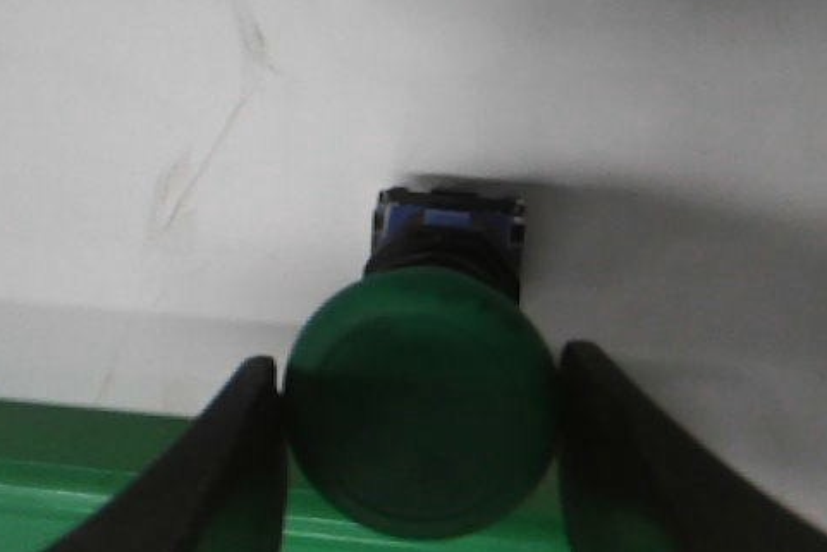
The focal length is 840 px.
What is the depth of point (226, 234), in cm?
19.3
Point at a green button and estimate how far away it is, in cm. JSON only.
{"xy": [420, 380], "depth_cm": 11.2}
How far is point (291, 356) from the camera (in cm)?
11.7
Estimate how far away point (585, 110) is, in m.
0.181
